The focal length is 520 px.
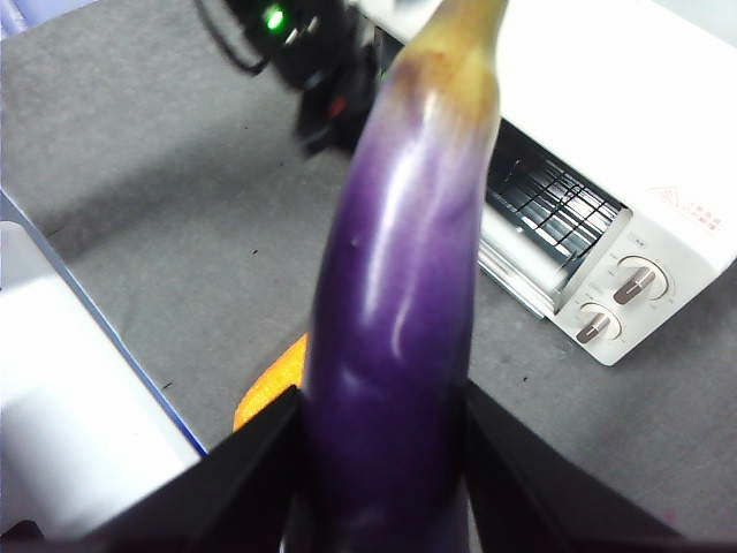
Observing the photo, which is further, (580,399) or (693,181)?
(580,399)

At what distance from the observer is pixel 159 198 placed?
22.87 inches

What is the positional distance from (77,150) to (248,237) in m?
0.242

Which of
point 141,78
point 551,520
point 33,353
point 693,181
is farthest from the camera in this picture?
point 141,78

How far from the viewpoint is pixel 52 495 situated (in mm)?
424

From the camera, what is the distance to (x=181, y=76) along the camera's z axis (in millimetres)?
680

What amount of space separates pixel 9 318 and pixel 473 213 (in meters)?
0.550

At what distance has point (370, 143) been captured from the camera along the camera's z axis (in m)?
0.101

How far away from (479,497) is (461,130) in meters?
0.069

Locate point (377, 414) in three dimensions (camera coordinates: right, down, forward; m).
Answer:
(0.000, 0.025, 0.092)

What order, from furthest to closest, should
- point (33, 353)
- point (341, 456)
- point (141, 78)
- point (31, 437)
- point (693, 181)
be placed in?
point (141, 78) > point (33, 353) > point (31, 437) > point (693, 181) > point (341, 456)

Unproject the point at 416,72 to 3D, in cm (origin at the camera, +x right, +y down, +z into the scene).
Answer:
(0.7, -3.9, 10.1)

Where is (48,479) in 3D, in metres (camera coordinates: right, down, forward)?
(-0.272, 0.170, 0.430)

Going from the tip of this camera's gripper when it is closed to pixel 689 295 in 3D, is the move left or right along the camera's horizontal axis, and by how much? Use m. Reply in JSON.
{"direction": "right", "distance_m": 0.208}

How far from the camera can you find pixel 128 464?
0.439m

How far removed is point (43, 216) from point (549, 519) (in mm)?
633

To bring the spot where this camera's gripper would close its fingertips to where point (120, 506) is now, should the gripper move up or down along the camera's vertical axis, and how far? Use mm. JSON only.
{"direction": "down", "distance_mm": 158}

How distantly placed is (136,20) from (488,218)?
0.593 metres

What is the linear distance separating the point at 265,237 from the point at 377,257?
48.3 centimetres

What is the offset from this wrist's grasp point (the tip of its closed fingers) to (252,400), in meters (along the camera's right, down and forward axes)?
(-0.106, 0.076, 0.313)

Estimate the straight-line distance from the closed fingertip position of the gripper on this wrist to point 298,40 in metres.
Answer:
0.306

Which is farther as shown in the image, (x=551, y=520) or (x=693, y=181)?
(x=693, y=181)

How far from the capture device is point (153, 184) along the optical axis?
0.590 meters

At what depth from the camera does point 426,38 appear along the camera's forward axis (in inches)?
4.10

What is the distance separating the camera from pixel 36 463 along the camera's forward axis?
436 mm

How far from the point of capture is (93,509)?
0.421m

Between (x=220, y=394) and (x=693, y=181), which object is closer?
(x=693, y=181)
